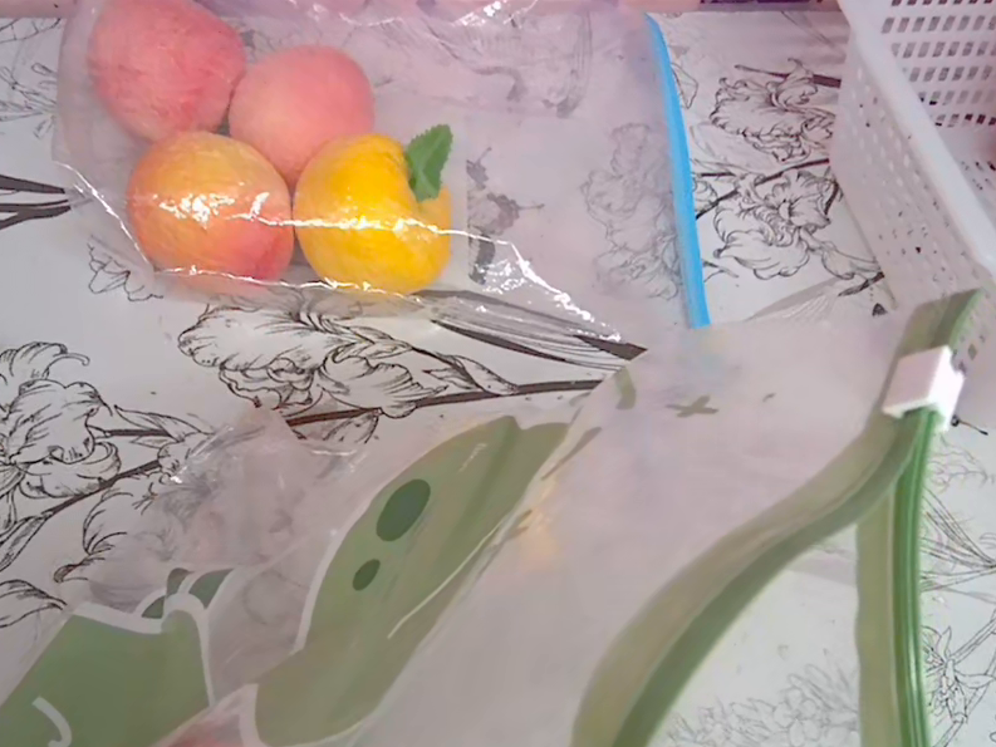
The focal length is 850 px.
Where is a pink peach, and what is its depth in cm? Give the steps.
Position in the image: (167, 58)
Edges: (132, 133), (190, 0)
Apparent span = √((190 - 132)² + (133 - 0)²) = 145 px
Physical span ≈ 6.4 cm
Distance from the camera = focal length · physical span / apparent span = 850 · 6.4 / 145 = 37.5 cm
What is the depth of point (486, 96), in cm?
50.8
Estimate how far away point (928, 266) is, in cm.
43.2
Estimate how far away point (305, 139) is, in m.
0.39
